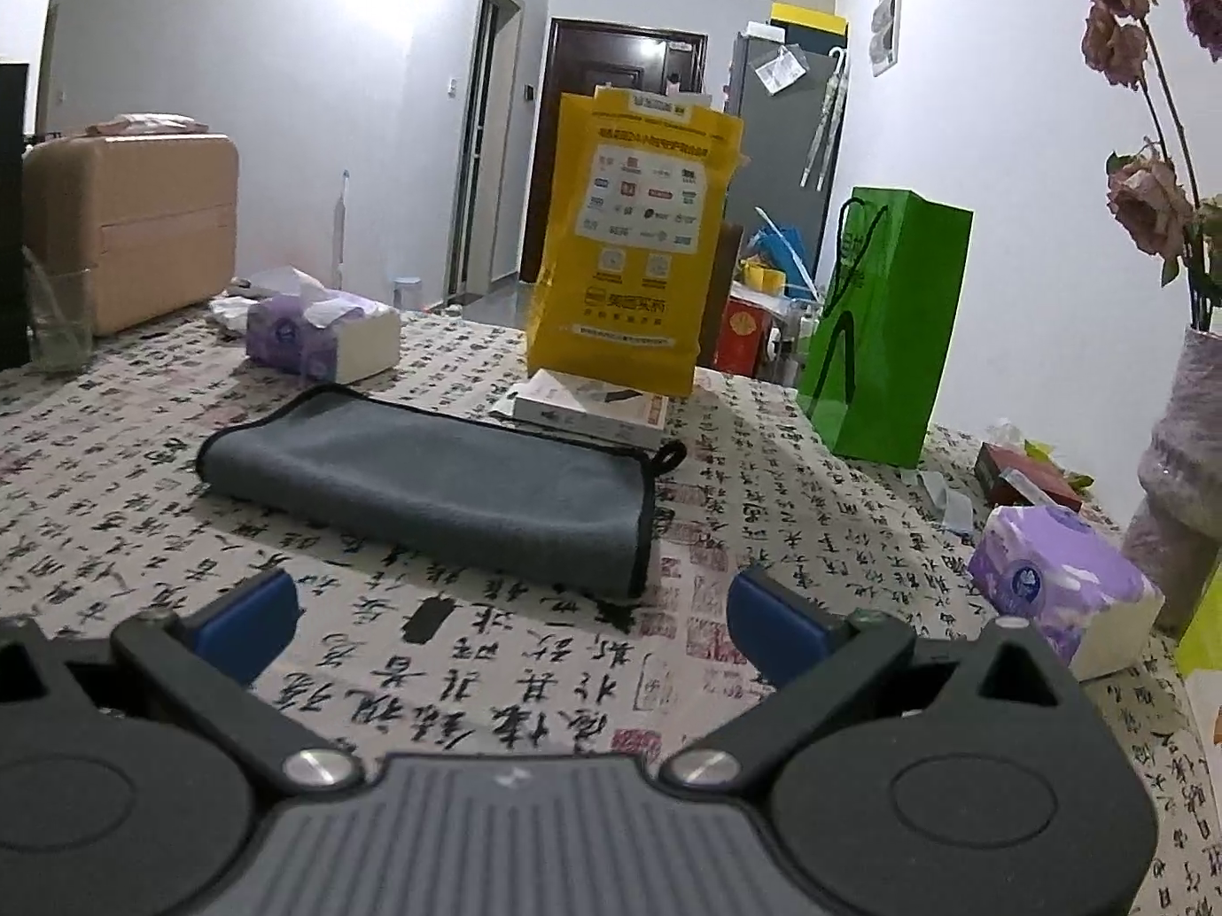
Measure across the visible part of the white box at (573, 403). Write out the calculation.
Real span ~ 13.3 cm
Edges: (518, 391), (665, 424)
Span in pixels = sqrt((665 - 518)**2 + (424 - 391)**2) = 151 px
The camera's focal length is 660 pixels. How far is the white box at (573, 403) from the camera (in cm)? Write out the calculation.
Distance from the camera = focal length * real span / span in pixels = 660 * 13.3 / 151 = 58.1 cm
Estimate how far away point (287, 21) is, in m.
2.715
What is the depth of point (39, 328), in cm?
55.0
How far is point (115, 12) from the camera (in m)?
2.902
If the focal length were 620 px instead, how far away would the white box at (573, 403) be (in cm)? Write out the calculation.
Distance from the camera = focal length * real span / span in pixels = 620 * 13.3 / 151 = 54.6 cm
